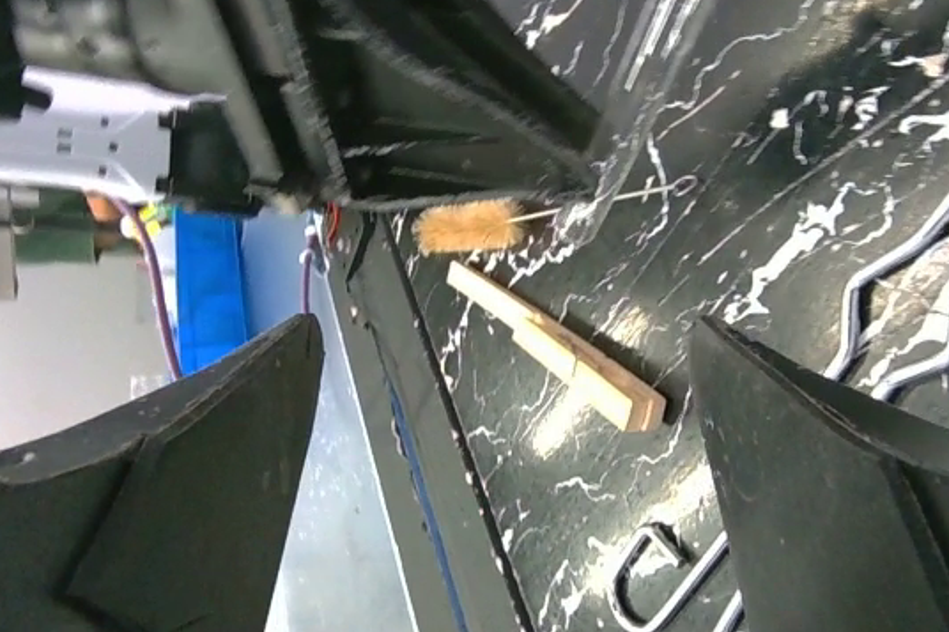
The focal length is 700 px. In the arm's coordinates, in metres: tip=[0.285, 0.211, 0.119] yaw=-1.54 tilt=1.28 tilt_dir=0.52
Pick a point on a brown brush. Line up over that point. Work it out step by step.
Brown brush: at (494, 223)
Going straight down, the gripper lands at: (822, 324)
Error right in the image ~ -0.169 m
Error up in the image ~ 0.053 m
Image right, in the arm's axes = (cos(yaw), sin(yaw)) = (cos(-1.54), sin(-1.54)) = (0.031, -1.000)
Image up, in the arm's axes = (-sin(yaw), cos(yaw)) = (1.000, 0.031)
Move = error right * image right + error up * image up = -0.169 * (0.031, -1.000) + 0.053 * (1.000, 0.031) = (0.048, 0.171) m
Goal = tip + move = (0.285, 0.211) + (0.048, 0.171) = (0.333, 0.382) m
Distance to move = sqrt(0.048**2 + 0.171**2) = 0.178 m
Lined up to begin with (within 0.02 m)? 0.178 >= 0.02, so no
